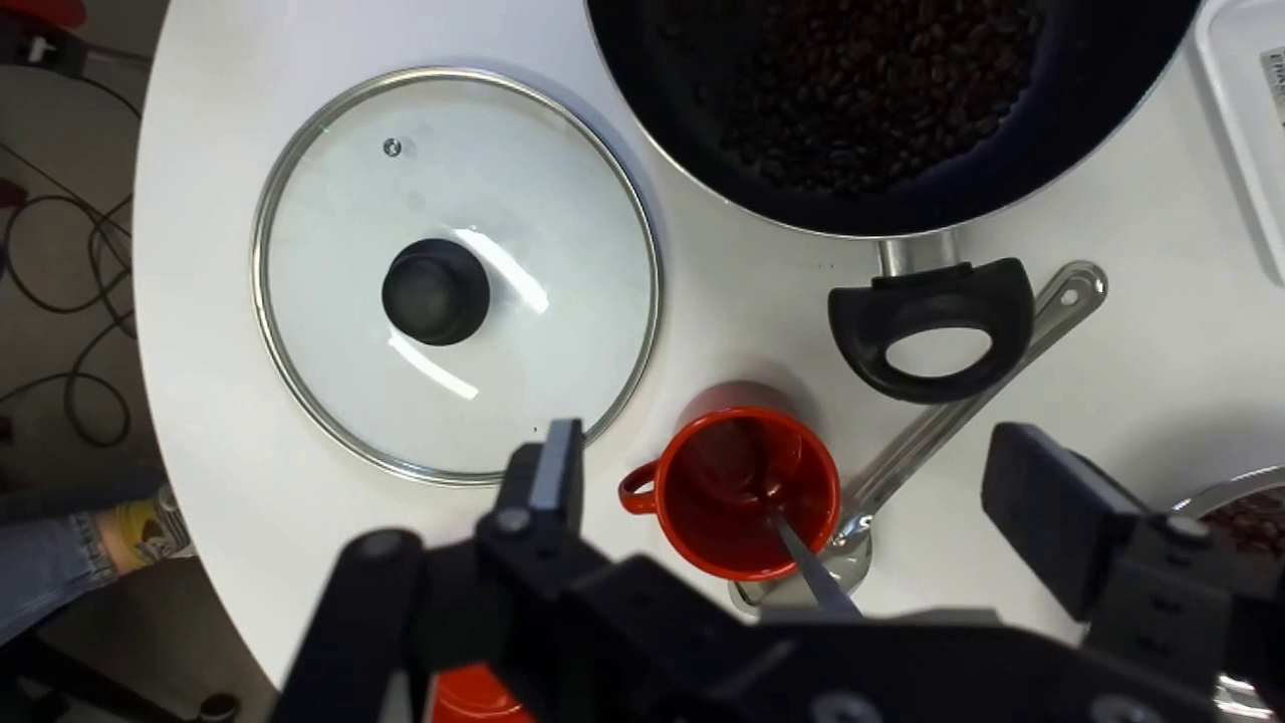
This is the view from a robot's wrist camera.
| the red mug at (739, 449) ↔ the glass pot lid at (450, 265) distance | 199 mm |
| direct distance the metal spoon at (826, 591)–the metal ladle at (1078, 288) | 225 mm |
